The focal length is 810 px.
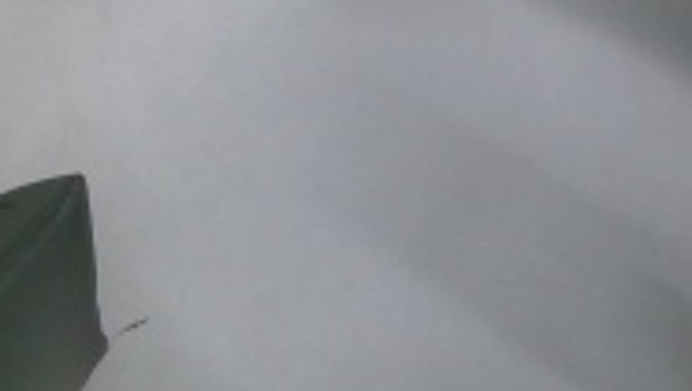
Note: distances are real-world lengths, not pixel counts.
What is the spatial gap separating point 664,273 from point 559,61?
1.79 inches

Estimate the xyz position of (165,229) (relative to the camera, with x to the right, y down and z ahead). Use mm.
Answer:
(-39, 7, 175)

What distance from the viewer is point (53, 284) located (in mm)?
85

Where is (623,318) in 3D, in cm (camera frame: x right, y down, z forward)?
(4.5, 2.0, 13.1)

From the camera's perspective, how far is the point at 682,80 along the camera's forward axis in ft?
0.468

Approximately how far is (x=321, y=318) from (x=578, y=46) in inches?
2.79

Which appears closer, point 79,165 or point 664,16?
point 664,16

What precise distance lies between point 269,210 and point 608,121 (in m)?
0.068

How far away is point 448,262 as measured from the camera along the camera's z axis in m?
0.146

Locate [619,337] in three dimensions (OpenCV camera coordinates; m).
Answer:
(0.044, 0.023, 0.130)

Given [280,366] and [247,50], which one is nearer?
[280,366]

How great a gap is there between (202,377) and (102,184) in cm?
5.7

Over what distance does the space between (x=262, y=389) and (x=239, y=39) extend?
0.082 metres

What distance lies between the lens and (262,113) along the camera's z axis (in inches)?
6.97

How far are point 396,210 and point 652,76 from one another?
53 mm

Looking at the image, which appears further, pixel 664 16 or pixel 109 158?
pixel 109 158

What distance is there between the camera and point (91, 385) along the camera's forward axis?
0.167 metres

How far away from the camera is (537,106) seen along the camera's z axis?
5.96 inches

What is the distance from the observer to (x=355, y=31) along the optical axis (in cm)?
17.6

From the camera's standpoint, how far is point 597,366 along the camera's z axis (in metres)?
0.130

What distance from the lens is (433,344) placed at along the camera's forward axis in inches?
5.58
